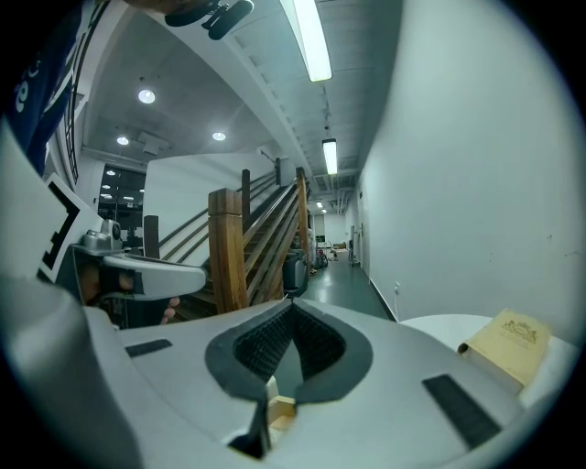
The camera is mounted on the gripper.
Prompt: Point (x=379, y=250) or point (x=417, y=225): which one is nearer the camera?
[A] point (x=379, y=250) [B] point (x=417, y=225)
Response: [B] point (x=417, y=225)

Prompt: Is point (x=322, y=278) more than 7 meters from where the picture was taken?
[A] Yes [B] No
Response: [B] No

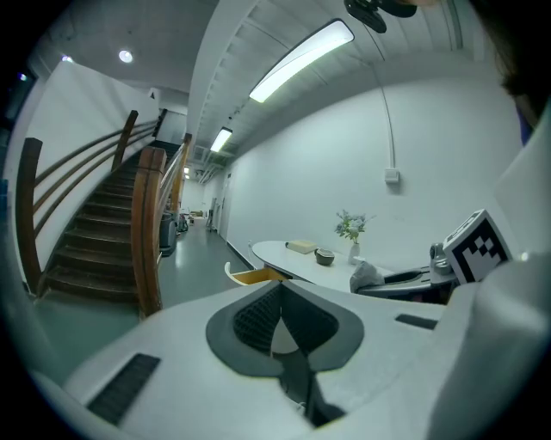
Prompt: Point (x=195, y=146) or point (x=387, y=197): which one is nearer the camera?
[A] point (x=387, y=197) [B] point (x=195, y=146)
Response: [A] point (x=387, y=197)

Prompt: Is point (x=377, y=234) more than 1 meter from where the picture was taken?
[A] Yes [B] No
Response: [B] No

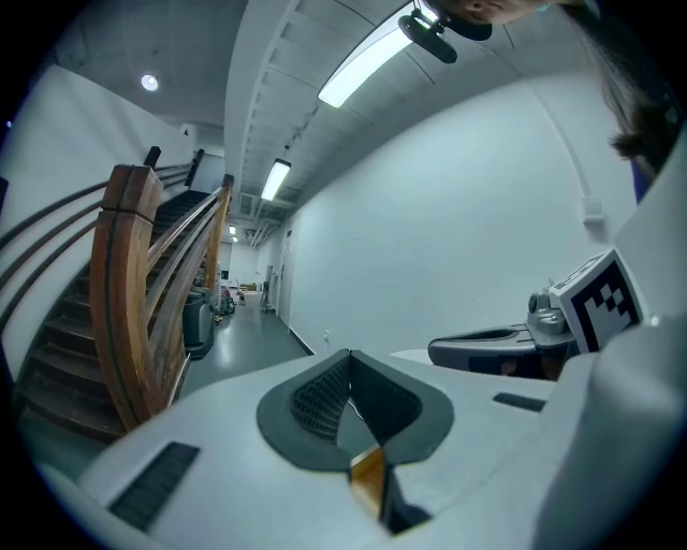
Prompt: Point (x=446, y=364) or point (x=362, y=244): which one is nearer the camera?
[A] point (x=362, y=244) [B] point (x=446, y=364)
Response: [B] point (x=446, y=364)

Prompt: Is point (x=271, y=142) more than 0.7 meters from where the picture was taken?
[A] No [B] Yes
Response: [B] Yes

